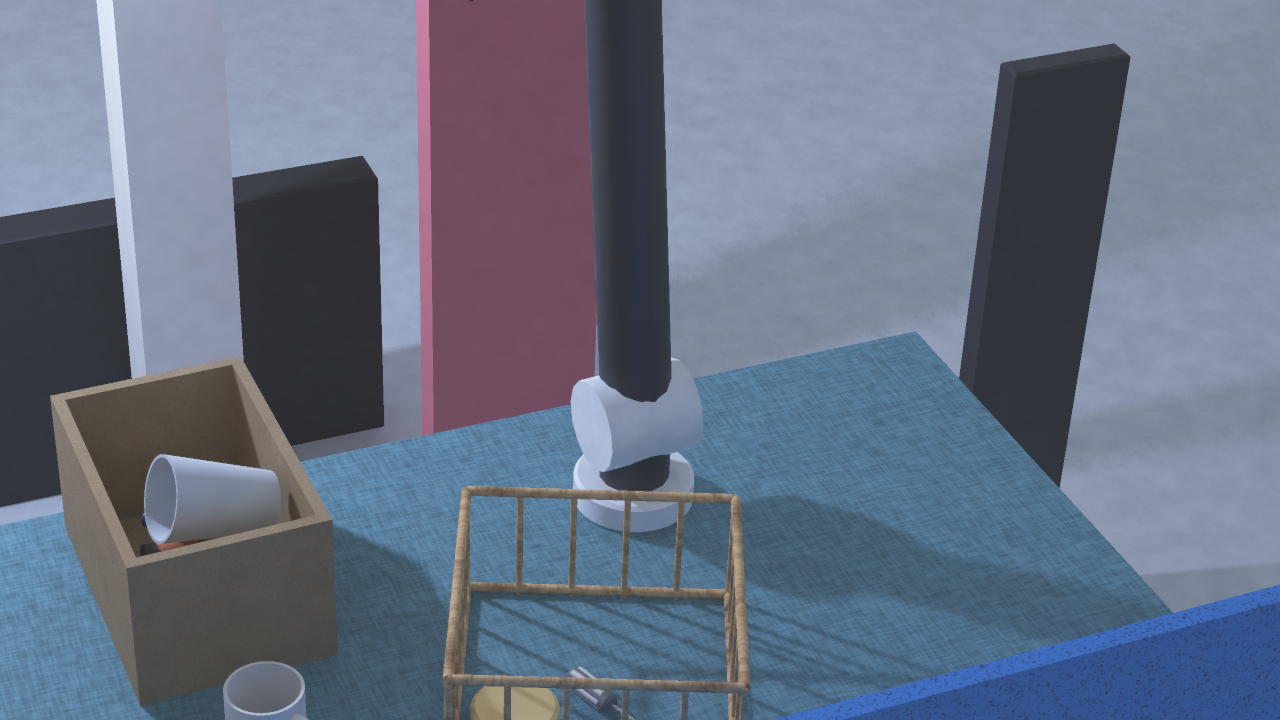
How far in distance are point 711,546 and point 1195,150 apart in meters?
2.803

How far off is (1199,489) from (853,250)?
905mm

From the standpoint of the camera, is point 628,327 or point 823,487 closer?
point 628,327

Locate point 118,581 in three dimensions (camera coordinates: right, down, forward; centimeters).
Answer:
(-49.6, 21.1, 236.7)

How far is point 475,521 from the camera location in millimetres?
2661

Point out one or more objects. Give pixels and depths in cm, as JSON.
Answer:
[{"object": "screwdriver", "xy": [595, 696], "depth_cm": 241.1}]

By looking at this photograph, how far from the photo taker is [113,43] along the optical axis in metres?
3.459

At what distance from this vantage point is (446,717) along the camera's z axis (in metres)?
2.277

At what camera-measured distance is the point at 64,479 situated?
2559 millimetres

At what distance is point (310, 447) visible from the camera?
4.178 m

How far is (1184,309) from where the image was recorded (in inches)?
182.64

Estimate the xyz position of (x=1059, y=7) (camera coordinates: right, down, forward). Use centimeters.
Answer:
(96.0, -80.6, 568.9)

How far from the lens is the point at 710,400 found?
286.5cm

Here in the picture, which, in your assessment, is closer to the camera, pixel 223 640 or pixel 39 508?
pixel 223 640

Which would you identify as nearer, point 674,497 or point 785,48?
point 674,497

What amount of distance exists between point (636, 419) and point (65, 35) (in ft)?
10.357

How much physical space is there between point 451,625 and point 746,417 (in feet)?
2.076

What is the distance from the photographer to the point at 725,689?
2.256 meters
